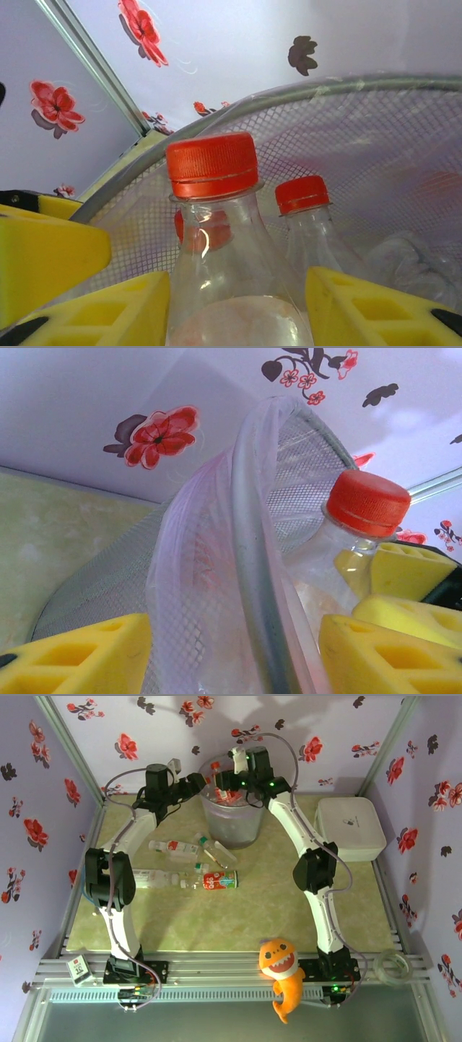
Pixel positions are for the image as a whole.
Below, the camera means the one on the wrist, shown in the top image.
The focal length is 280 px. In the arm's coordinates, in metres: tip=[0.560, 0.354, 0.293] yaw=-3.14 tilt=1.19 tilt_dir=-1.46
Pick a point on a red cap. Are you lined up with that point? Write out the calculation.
Red cap: at (213, 168)
Where the gripper would land, going straight down: (238, 283)
Error right in the image ≈ 0.003 m
Error up in the image ≈ 0.019 m
Image right, in the arm's axes = (cos(yaw), sin(yaw)) = (cos(-3.14), sin(-3.14)) = (-1.000, -0.002)
Image up, in the arm's axes = (-sin(yaw), cos(yaw)) = (0.002, -1.000)
Move = error right × image right + error up × image up = 0.003 × (-1.000, -0.002) + 0.019 × (0.002, -1.000) = (-0.003, -0.019) m
New position = tip + move = (0.560, 0.354) + (-0.003, -0.019) = (0.557, 0.335) m
Length of the move = √((-0.003)² + (-0.019)²) = 0.019 m
Lined up (within 0.02 m)? 0.019 < 0.02, so yes
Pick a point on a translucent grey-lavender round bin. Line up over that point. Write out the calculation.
Translucent grey-lavender round bin: at (303, 90)
Where the gripper would land, going straight down: (238, 283)
Error right in the image ≈ 0.037 m
Error up in the image ≈ 0.084 m
Image right, in the arm's axes = (cos(yaw), sin(yaw)) = (cos(-3.14), sin(-3.14)) = (-1.000, -0.002)
Image up, in the arm's axes = (-sin(yaw), cos(yaw)) = (0.002, -1.000)
Move = error right × image right + error up × image up = 0.037 × (-1.000, -0.002) + 0.084 × (0.002, -1.000) = (-0.037, -0.084) m
New position = tip + move = (0.560, 0.354) + (-0.037, -0.084) = (0.523, 0.270) m
Length of the move = √((-0.037)² + (-0.084)²) = 0.092 m
Lined up to begin with (within 0.02 m)? 0.092 ≥ 0.02, so no
